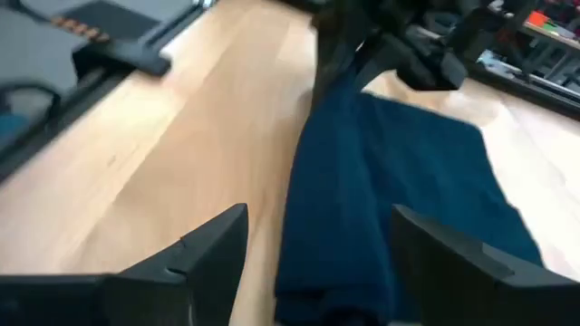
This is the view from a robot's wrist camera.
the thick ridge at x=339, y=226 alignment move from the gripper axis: Right by 1.4 centimetres, down by 2.8 centimetres.
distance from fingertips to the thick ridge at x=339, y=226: 4.7 centimetres.
